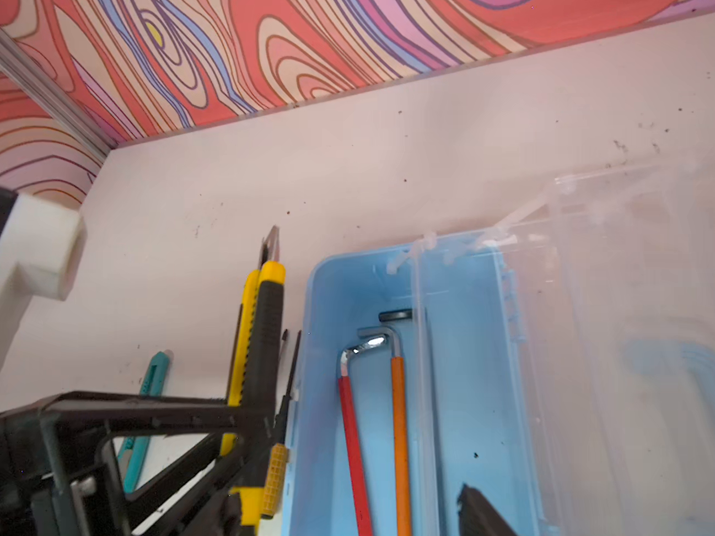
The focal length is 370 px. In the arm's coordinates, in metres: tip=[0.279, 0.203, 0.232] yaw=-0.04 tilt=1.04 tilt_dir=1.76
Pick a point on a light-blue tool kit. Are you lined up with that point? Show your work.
Light-blue tool kit: pixel (472, 371)
Spot straight below the gripper: (442, 522)
Error right in the image ≈ 0.039 m
Error up in the image ≈ 0.103 m
Image right, in the arm's axes = (cos(yaw), sin(yaw)) = (cos(-0.04), sin(-0.04)) = (0.999, -0.040)
Image up, in the arm's axes = (-sin(yaw), cos(yaw)) = (0.040, 0.999)
Move = error right * image right + error up * image up = 0.039 * (0.999, -0.040) + 0.103 * (0.040, 0.999) = (0.043, 0.101) m
New position = tip + move = (0.279, 0.203) + (0.043, 0.101) = (0.322, 0.304) m
Length of the move = sqrt(0.043^2 + 0.101^2) = 0.110 m
Lined up (within 0.02 m)? 0.110 >= 0.02, so no
